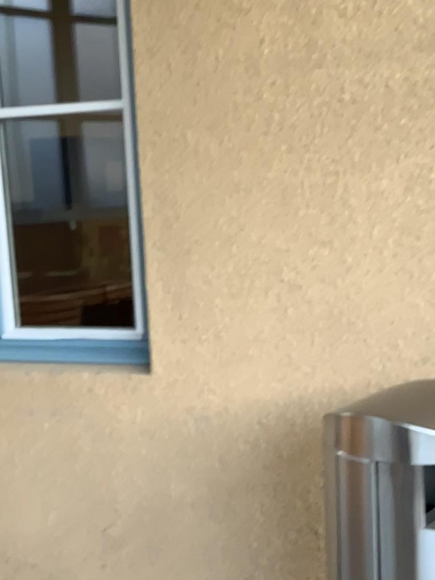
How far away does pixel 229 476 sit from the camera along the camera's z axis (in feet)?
9.15

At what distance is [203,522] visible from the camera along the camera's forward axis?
2.83m

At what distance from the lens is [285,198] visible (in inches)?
103

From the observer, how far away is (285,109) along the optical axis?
2.58 m

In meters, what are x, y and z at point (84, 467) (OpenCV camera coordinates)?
(-0.43, 0.58, 2.93)

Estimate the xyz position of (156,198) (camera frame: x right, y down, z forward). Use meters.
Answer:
(-0.18, -0.27, 2.74)

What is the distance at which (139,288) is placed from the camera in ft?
9.22

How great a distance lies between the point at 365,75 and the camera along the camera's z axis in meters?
2.51

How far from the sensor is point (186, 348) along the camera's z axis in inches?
109

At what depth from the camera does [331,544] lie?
7.55ft

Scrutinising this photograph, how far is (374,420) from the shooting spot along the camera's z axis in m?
2.07

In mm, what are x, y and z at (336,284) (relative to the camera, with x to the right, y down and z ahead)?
(336, -15, 2617)
